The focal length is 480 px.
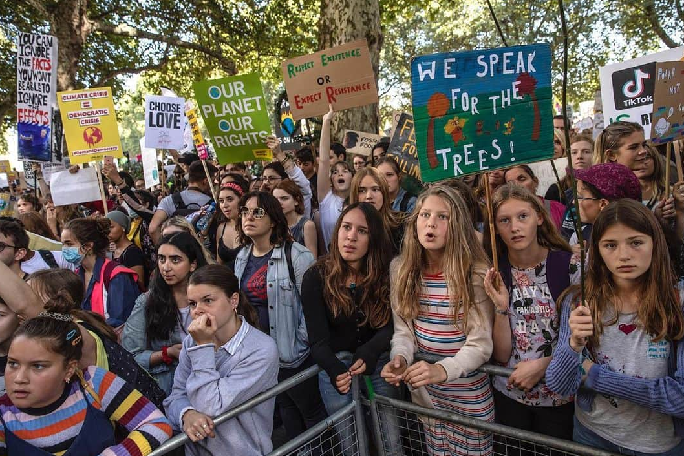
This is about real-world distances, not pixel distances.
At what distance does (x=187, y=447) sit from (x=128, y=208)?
15.8 ft

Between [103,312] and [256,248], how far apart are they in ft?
3.89

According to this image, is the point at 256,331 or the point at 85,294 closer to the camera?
the point at 256,331

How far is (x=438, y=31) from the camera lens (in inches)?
1068

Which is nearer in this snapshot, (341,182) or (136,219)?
(341,182)

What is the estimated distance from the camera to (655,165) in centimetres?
363

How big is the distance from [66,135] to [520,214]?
564 centimetres

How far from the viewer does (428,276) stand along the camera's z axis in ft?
8.53

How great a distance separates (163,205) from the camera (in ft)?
17.8

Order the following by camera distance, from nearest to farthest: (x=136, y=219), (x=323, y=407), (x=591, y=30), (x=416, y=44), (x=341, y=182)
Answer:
(x=323, y=407)
(x=341, y=182)
(x=136, y=219)
(x=591, y=30)
(x=416, y=44)

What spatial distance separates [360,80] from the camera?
5.22 meters

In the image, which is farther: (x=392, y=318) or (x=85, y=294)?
(x=85, y=294)

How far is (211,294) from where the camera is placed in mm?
2506

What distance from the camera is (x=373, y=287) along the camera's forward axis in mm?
2814

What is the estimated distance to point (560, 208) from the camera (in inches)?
144

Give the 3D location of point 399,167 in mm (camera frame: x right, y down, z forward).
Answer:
(655, -684, 5410)

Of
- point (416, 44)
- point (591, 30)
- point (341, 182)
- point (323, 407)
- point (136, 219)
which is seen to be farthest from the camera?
point (416, 44)

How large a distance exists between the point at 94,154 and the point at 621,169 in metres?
5.80

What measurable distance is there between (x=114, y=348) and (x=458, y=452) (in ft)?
5.85

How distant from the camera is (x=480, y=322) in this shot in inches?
94.1

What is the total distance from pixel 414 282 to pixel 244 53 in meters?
16.9

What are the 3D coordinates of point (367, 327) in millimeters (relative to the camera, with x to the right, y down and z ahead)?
(149, 583, 2788)

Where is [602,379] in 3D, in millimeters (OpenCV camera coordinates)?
(1042, 607, 1911)
